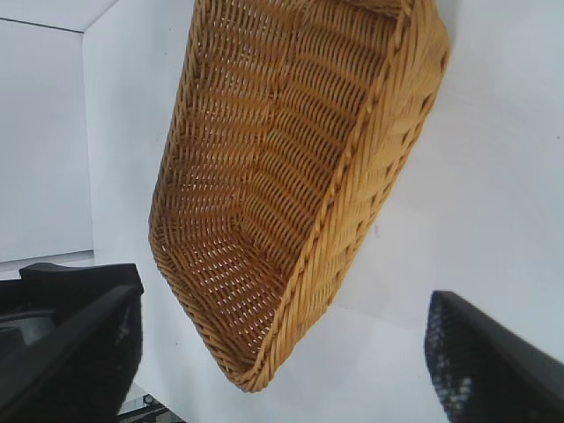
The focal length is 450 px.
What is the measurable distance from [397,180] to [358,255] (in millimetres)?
63

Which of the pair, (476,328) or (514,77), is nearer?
(476,328)

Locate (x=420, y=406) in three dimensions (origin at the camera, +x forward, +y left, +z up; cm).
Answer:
(29.6, -8.7, -12.9)

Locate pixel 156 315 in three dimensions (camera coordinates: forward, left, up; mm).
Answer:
(619, 172, -150)

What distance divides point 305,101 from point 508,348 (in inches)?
11.32

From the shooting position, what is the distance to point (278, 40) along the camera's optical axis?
0.358 meters

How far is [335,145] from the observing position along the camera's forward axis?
33.3cm

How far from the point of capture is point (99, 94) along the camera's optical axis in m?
0.722

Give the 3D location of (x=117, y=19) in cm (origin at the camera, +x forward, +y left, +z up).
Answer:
(64.7, 23.4, 26.0)

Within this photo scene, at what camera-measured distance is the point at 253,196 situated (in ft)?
1.344

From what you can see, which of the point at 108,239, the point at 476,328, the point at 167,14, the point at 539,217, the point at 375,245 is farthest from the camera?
the point at 108,239

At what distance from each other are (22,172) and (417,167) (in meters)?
0.723

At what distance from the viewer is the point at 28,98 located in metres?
0.760

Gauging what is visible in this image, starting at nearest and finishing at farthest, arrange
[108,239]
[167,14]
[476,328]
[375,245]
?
[476,328], [375,245], [167,14], [108,239]

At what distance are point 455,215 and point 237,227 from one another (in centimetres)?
21.3

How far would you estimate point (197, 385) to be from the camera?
54.5 cm

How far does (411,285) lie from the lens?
291 millimetres

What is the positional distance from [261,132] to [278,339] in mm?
188

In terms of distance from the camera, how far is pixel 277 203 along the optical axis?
38.6 centimetres

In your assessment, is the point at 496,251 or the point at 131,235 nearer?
the point at 496,251

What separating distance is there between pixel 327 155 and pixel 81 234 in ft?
2.173

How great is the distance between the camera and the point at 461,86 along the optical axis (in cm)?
25.8
